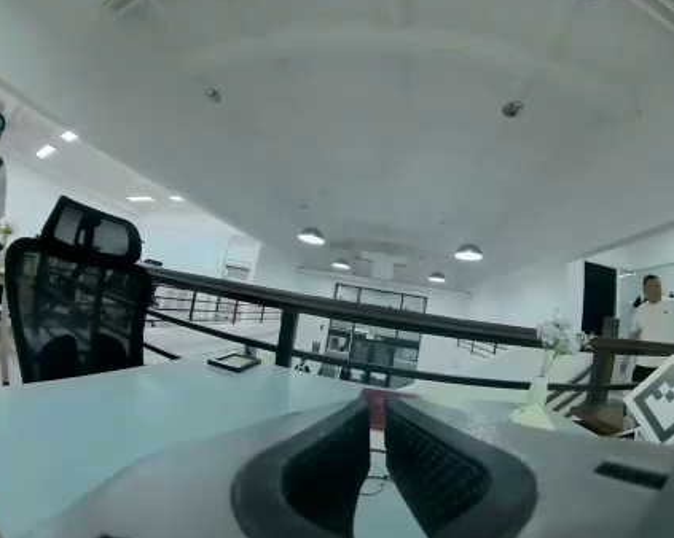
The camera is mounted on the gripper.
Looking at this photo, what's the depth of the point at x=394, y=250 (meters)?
Around 6.951 meters.
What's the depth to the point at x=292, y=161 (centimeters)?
Somewhere near 419.0 centimeters.
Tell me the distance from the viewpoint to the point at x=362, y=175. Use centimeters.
The point at x=362, y=175 sits about 425.3 centimeters away.
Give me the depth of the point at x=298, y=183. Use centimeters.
I'd say 487.9 centimeters.
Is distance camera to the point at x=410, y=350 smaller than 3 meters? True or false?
False
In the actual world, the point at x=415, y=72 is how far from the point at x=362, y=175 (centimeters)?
Around 218.7 centimeters, point to point.
